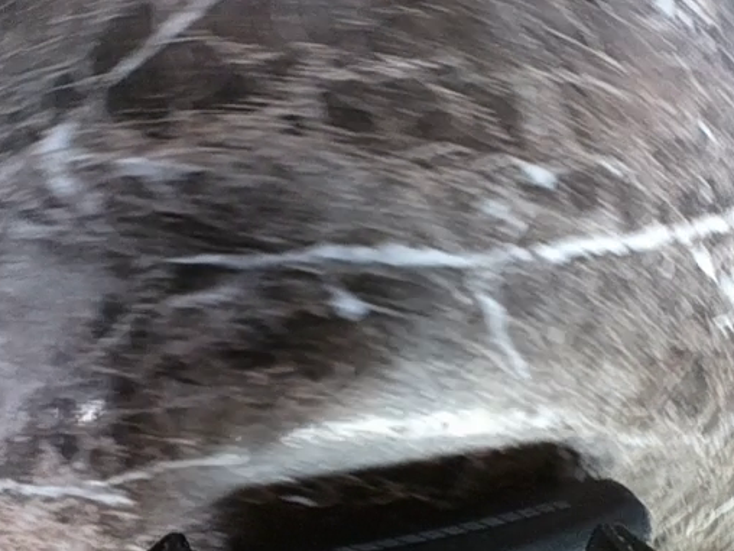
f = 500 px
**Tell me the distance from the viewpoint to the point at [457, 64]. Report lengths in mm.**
134 mm

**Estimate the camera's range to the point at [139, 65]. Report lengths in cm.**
11.0 cm

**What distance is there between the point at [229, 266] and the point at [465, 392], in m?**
0.080 m

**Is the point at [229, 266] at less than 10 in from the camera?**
Yes

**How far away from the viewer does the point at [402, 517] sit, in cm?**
14.9 cm

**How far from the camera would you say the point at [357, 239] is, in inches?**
5.2 in

